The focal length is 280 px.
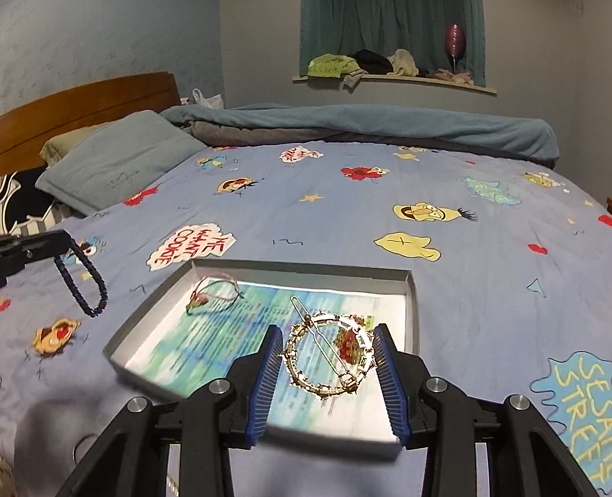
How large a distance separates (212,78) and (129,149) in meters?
1.496

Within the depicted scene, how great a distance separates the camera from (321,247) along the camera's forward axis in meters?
0.414

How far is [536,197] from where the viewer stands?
52.1 centimetres

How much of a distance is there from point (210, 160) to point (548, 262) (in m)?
1.003

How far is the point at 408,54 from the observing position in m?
1.926

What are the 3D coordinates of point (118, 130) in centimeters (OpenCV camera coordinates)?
(-79.1, -50.1, 91.4)

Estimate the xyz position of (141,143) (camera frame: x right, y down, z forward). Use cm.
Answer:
(-67.7, -43.7, 95.3)

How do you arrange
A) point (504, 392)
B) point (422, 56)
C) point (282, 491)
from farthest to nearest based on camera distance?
point (422, 56)
point (504, 392)
point (282, 491)

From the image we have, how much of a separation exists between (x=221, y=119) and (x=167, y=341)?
3.859 ft

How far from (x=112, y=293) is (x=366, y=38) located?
9.265 ft

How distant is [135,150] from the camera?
909mm

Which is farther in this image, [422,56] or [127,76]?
[422,56]

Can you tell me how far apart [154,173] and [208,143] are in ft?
1.328

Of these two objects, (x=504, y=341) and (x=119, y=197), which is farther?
(x=119, y=197)

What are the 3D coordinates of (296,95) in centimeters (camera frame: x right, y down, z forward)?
(-9.6, -126.5, 208.6)

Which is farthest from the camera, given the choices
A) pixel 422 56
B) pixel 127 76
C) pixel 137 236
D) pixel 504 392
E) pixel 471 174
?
pixel 422 56

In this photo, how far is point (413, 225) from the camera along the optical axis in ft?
1.468

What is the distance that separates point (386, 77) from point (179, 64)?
1.545 m

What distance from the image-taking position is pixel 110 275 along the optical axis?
1.348 ft

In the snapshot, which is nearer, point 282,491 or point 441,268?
point 282,491

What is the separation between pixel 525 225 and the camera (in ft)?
1.344

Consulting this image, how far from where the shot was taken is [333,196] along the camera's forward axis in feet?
1.956

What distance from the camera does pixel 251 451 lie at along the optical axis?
16.9cm
